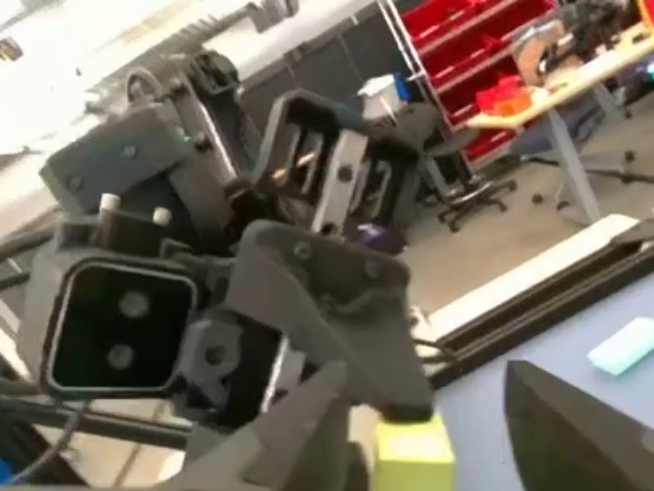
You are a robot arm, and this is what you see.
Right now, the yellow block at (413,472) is 0.02m from the gripper tips.
